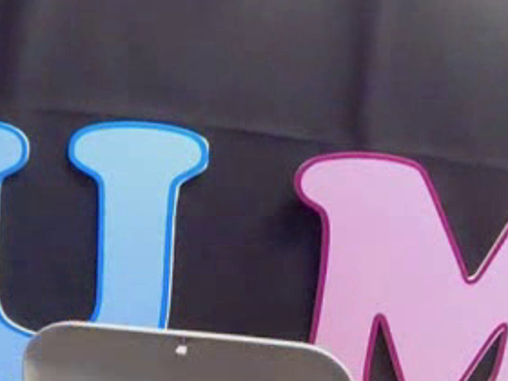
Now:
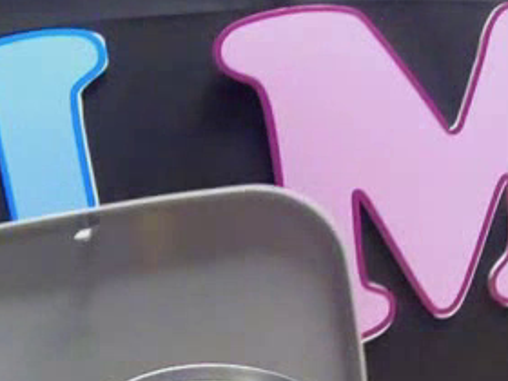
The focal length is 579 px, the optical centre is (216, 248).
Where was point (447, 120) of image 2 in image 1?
[468, 271]
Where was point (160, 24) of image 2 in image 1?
[257, 140]
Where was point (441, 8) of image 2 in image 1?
[492, 173]
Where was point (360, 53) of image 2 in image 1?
[410, 207]
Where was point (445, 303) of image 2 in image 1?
out of view
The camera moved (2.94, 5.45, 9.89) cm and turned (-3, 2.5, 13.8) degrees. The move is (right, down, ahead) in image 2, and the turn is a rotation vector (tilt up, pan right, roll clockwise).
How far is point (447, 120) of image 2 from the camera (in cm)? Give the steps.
Match in image 1: (468, 271)
Lens distortion: too large to triangulate
Estimated depth ~ 43.4 cm
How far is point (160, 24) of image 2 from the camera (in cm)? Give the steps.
Match in image 1: (257, 140)
Lens distortion: too large to triangulate
Estimated depth ~ 41.5 cm
